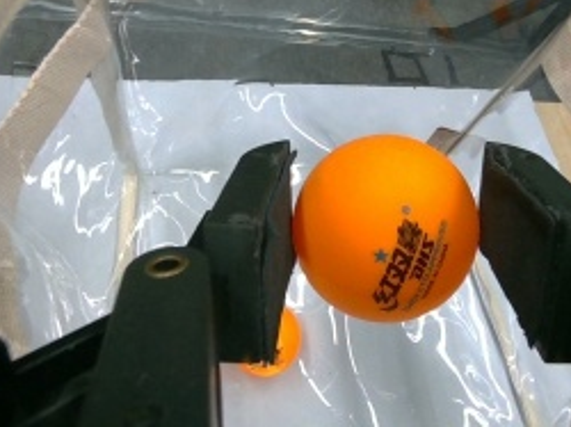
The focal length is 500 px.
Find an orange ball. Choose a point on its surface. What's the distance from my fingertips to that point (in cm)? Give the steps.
Where the fingertips would meet: at (385, 181), depth ≈ 11.2 cm
Orange ball: at (387, 224), depth ≈ 7.6 cm
Ahead = object depth − fingertip depth = 7.6 − 11.2 = -3.6 cm
Right of the fingertips ≈ -0.3 cm
Down from the fingertips ≈ 0.5 cm
Distance = √(ahead² + right² + down²) = √((-3.6)² + (-0.3)² + 0.5²) = 3.6 cm
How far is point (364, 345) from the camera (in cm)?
30.9
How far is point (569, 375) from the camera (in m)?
0.336
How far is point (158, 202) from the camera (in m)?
0.317
